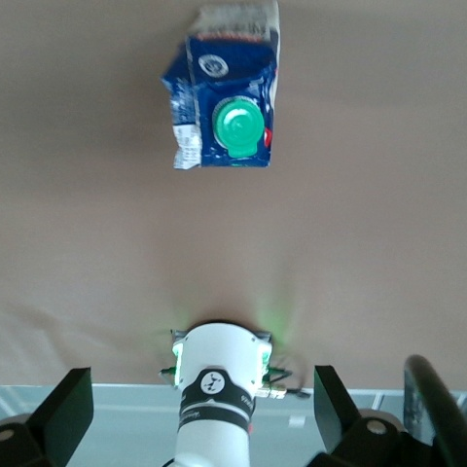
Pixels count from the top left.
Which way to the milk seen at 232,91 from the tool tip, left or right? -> Right, that's it.
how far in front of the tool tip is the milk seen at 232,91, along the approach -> 8 cm more.
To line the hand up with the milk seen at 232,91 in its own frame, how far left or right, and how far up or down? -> Go 1 cm right and 14 cm up.
